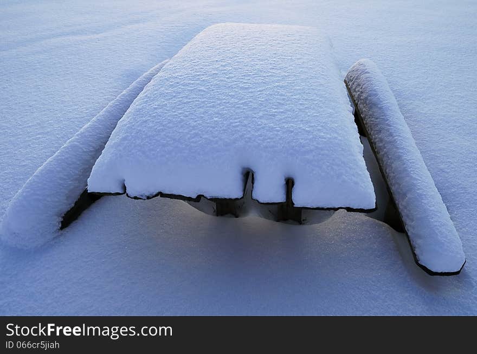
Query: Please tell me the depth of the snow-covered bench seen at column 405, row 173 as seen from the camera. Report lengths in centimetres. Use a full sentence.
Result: Seen from the camera, the snow-covered bench seen at column 405, row 173 lies at a depth of 230 centimetres.
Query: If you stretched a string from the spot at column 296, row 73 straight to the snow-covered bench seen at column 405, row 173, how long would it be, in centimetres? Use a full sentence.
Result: In the real scene, the spot at column 296, row 73 and the snow-covered bench seen at column 405, row 173 are separated by 72 centimetres, point to point.
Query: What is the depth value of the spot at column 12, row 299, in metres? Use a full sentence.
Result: The distance from the camera to the spot at column 12, row 299 is 2.07 metres.
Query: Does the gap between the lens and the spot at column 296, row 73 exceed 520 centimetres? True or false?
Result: False.
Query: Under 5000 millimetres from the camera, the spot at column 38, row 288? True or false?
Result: True.
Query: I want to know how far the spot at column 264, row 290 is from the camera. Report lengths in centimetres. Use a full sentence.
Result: The range from the camera to the spot at column 264, row 290 is 209 centimetres.
